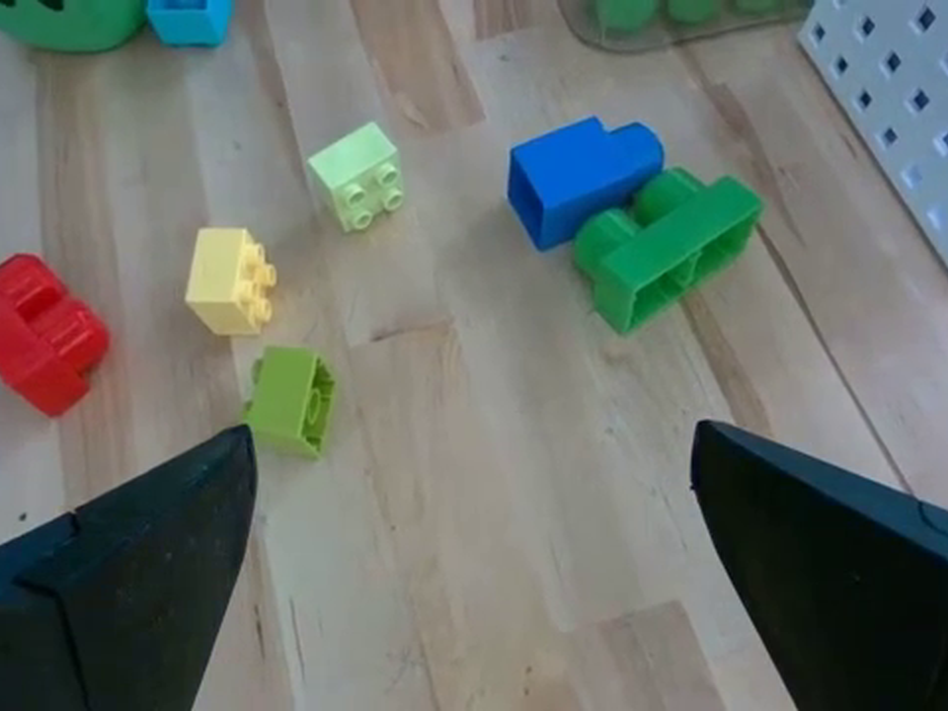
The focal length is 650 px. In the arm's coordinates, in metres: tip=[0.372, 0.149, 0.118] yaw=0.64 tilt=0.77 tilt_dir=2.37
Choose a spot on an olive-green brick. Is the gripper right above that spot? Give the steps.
Olive-green brick: at (291, 401)
Where the gripper would land: (515, 546)
Gap right in the picture ≈ -0.073 m
Gap up in the picture ≈ 0.044 m
Picture right, in the arm's axes = (cos(yaw), sin(yaw)) = (cos(0.64), sin(0.64)) = (0.802, 0.597)
Picture up, in the arm's axes = (-sin(yaw), cos(yaw)) = (-0.597, 0.802)
Move = gap right * picture right + gap up * picture up = -0.073 * (0.802, 0.597) + 0.044 * (-0.597, 0.802) = (-0.085, -0.008) m
Target = tip + move = (0.372, 0.149) + (-0.085, -0.008) = (0.287, 0.141) m
Distance to move = sqrt((-0.085)^2 + (-0.008)^2) = 0.085 m
Lined up (within 0.02 m)? 0.085 >= 0.02, so no
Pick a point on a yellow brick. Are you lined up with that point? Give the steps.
Yellow brick: at (230, 281)
Where the gripper would land: (515, 546)
Gap right in the picture ≈ -0.101 m
Gap up in the picture ≈ 0.091 m
Picture right, in the arm's axes = (cos(yaw), sin(yaw)) = (cos(0.64), sin(0.64)) = (0.802, 0.597)
Picture up, in the arm's axes = (-sin(yaw), cos(yaw)) = (-0.597, 0.802)
Move = gap right * picture right + gap up * picture up = -0.101 * (0.802, 0.597) + 0.091 * (-0.597, 0.802) = (-0.135, 0.013) m
Target = tip + move = (0.372, 0.149) + (-0.135, 0.013) = (0.237, 0.162) m
Distance to move = sqrt((-0.135)^2 + 0.013^2) = 0.136 m
Lined up (within 0.02 m)? 0.136 >= 0.02, so no
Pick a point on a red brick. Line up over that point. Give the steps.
Red brick: at (18, 330)
Where the gripper would land: (515, 546)
Gap right in the picture ≈ -0.179 m
Gap up in the picture ≈ 0.074 m
Picture right, in the arm's axes = (cos(yaw), sin(yaw)) = (cos(0.64), sin(0.64)) = (0.802, 0.597)
Picture up, in the arm's axes = (-sin(yaw), cos(yaw)) = (-0.597, 0.802)
Move = gap right * picture right + gap up * picture up = -0.179 * (0.802, 0.597) + 0.074 * (-0.597, 0.802) = (-0.188, -0.048) m
Target = tip + move = (0.372, 0.149) + (-0.188, -0.048) = (0.184, 0.101) m
Distance to move = sqrt((-0.188)^2 + (-0.048)^2) = 0.194 m
Already lined up (within 0.02 m)? 0.194 >= 0.02, so no
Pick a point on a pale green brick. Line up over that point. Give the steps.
Pale green brick: at (358, 176)
Where the gripper would land: (515, 546)
Gap right in the picture ≈ -0.055 m
Gap up in the picture ≈ 0.137 m
Picture right, in the arm's axes = (cos(yaw), sin(yaw)) = (cos(0.64), sin(0.64)) = (0.802, 0.597)
Picture up, in the arm's axes = (-sin(yaw), cos(yaw)) = (-0.597, 0.802)
Move = gap right * picture right + gap up * picture up = -0.055 * (0.802, 0.597) + 0.137 * (-0.597, 0.802) = (-0.126, 0.077) m
Target = tip + move = (0.372, 0.149) + (-0.126, 0.077) = (0.246, 0.226) m
Distance to move = sqrt((-0.126)^2 + 0.077^2) = 0.148 m
Already lined up (within 0.02 m)? 0.148 >= 0.02, so no
